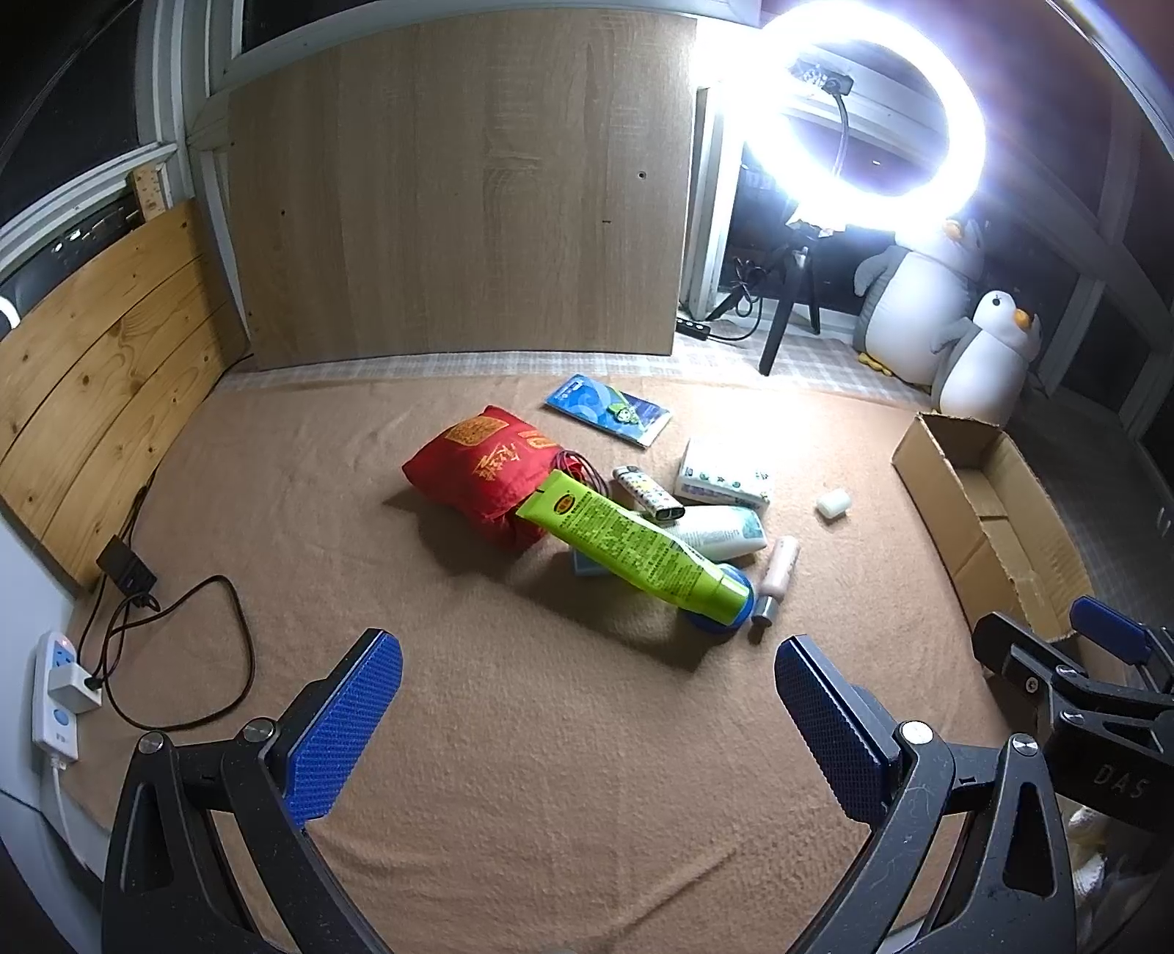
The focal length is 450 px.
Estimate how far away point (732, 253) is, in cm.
50.8
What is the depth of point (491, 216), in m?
0.396
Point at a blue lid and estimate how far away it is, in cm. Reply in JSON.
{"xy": [698, 621], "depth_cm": 28.2}
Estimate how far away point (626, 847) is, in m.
0.192
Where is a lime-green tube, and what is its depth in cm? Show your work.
Position in the image: (617, 538)
Edge pixels: (537, 489), (739, 613)
Apparent span = sqrt((739 - 537)^2 + (613 - 489)^2) = 237 px
Physical span: about 15.3 cm
Depth = focal length * physical span / apparent span = 450 * 15.3 / 237 = 29.1 cm
